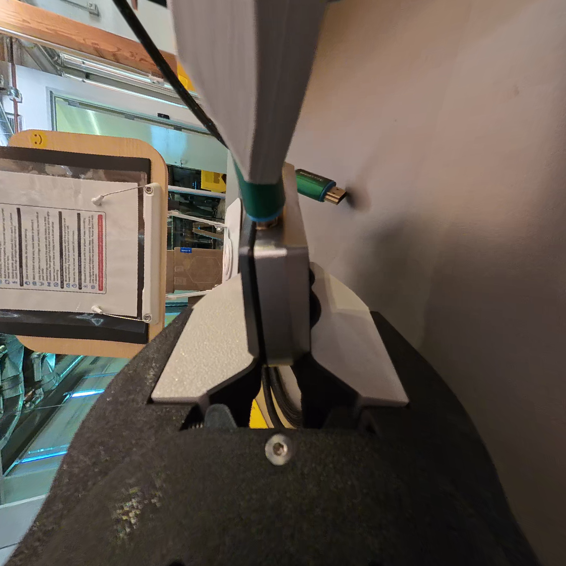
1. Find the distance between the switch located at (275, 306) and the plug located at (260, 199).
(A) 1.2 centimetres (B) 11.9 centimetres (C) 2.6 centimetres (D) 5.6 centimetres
(C) 2.6 centimetres
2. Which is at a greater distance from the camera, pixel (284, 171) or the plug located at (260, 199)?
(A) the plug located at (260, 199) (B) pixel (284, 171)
(B) pixel (284, 171)
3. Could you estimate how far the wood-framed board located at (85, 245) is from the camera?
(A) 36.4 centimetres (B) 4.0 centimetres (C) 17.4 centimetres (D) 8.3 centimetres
(A) 36.4 centimetres
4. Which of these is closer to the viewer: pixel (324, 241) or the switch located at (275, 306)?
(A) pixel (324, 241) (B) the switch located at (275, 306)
(B) the switch located at (275, 306)
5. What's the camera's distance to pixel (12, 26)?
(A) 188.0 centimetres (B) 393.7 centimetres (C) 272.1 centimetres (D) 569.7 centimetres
(A) 188.0 centimetres
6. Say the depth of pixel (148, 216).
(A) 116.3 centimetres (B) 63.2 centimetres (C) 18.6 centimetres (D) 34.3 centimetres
(D) 34.3 centimetres
